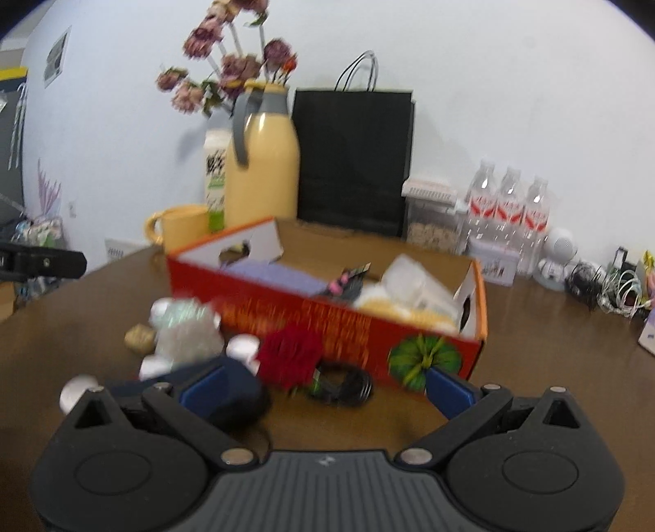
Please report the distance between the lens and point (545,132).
It's roughly 18.4 inches from the lens.
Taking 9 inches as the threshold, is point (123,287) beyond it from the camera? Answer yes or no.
Yes.
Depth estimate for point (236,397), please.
7.4 inches from the camera.
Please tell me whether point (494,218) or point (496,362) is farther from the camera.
It would be point (494,218).
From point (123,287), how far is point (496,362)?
It's about 19.8 inches.
